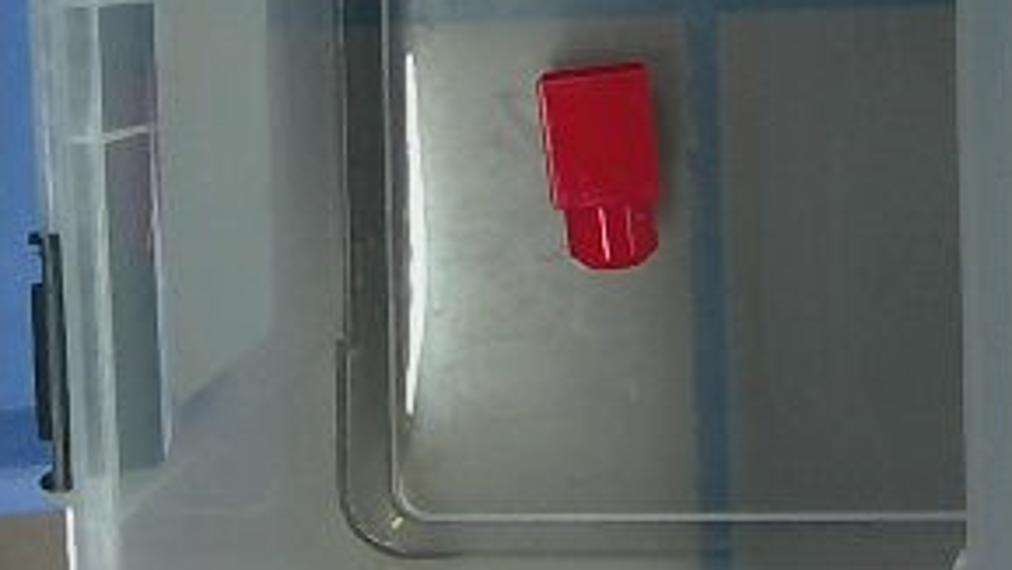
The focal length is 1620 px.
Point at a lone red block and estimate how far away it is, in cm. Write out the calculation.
Location: (604, 159)
Edges: (593, 68), (614, 270)
Span in pixels = √((614 − 593)² + (270 − 68)²) = 203 px
Real span ≈ 5.8 cm
Depth = focal length × real span ÷ span in pixels = 1620 × 5.8 ÷ 203 = 46.3 cm
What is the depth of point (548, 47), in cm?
48.6
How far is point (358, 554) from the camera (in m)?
0.503
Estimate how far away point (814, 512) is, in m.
0.497
